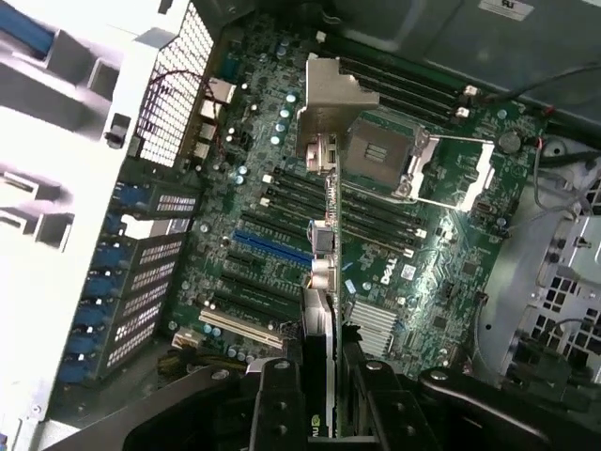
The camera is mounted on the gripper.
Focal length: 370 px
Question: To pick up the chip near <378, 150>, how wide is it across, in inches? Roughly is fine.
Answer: Somewhere near 2 in.

